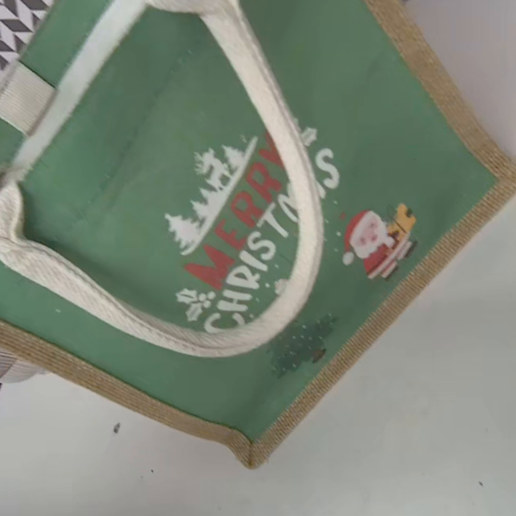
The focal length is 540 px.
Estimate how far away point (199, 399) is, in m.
0.351
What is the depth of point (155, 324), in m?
0.261
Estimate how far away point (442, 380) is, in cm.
31.1
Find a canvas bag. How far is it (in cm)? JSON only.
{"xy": [156, 162], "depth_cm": 23.9}
